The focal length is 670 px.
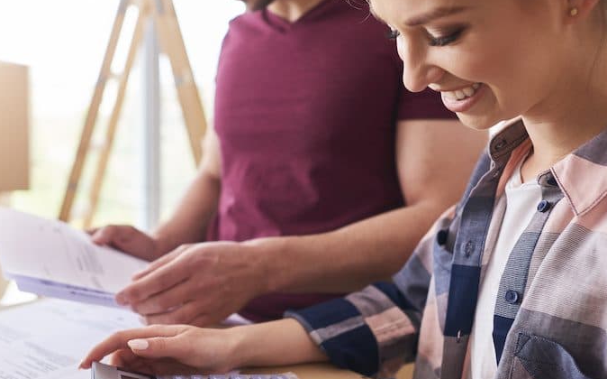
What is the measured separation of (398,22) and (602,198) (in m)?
0.20

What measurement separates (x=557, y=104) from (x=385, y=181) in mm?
435

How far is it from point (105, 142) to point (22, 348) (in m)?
1.51

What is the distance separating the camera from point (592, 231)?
0.52 metres

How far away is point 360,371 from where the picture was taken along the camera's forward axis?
0.71 metres

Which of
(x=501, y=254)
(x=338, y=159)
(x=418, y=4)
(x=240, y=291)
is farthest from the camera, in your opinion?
(x=338, y=159)

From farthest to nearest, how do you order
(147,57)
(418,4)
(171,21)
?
(147,57) → (171,21) → (418,4)

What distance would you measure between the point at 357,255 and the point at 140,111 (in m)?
2.05

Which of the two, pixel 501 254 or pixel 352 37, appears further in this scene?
pixel 352 37

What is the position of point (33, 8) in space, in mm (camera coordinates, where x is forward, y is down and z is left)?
(2354, -659, 984)

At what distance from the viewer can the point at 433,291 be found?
2.34 feet

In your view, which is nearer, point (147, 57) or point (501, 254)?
point (501, 254)

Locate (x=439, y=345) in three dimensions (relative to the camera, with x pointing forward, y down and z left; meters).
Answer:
(0.69, 0.16, -0.14)

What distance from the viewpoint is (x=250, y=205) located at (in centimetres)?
106

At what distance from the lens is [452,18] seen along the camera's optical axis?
503mm

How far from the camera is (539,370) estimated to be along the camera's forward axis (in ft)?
1.68

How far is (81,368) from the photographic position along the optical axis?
594 millimetres

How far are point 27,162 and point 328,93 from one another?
105 centimetres

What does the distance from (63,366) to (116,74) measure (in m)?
1.58

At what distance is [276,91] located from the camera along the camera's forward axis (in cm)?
104

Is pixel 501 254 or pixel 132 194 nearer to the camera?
pixel 501 254

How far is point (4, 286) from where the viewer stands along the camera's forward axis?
5.64 feet

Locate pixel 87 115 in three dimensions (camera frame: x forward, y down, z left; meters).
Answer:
(1.98, -0.22, 0.66)
